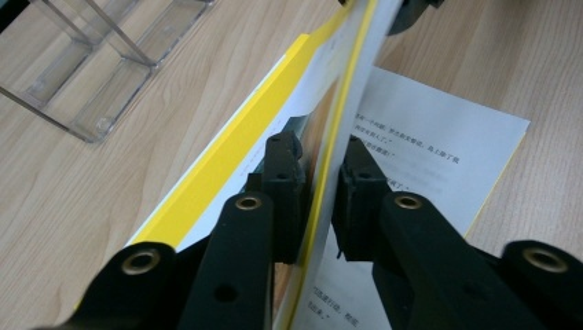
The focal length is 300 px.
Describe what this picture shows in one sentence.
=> A black gripper is holding an upright sheet or board with a yellow edge above printed pages on a wood-grain table, with a clear plastic holder at the upper left.
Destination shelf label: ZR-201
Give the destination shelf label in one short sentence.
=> The destination shelf label is ZR-201.
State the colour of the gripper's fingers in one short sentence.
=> The gripper's fingers are black.
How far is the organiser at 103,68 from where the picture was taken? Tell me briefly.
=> Depth: 279 mm.
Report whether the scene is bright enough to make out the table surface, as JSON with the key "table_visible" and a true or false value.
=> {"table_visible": true}
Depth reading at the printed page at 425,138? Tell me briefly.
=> Somewhere near 166 mm.
